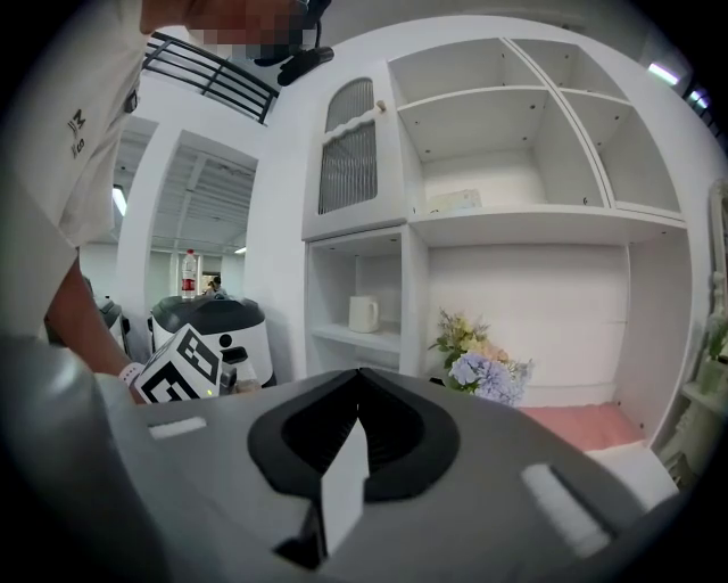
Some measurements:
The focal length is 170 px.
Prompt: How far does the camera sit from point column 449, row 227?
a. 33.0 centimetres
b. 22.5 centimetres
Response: a. 33.0 centimetres

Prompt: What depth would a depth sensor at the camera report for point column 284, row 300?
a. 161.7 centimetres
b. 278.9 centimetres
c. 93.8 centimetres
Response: c. 93.8 centimetres

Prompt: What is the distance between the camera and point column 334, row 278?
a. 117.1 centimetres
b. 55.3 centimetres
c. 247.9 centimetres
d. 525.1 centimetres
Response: b. 55.3 centimetres

